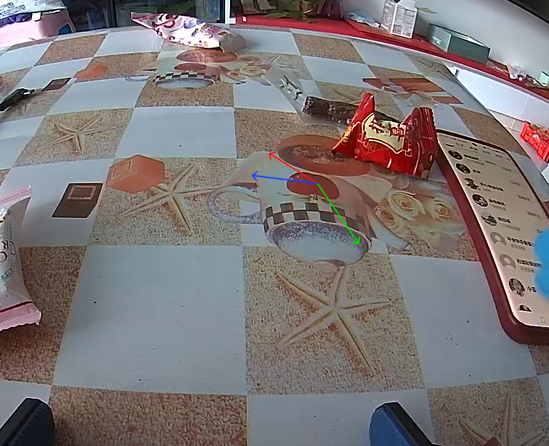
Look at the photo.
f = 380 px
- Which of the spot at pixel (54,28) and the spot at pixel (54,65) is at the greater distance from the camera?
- The spot at pixel (54,28) is the farther one.
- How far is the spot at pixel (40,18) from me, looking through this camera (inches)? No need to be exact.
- I'd say 37in.
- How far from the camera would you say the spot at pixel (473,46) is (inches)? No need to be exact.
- 74in, roughly.
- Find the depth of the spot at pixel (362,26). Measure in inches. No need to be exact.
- 69in or so.
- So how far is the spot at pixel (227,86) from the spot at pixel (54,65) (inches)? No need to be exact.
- 8in
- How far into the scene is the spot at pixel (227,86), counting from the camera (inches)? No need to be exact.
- The spot at pixel (227,86) sits about 13in away.
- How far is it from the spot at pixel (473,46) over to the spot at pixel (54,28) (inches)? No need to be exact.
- Straight line: 84in.
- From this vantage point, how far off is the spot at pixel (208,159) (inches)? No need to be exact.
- About 9in.
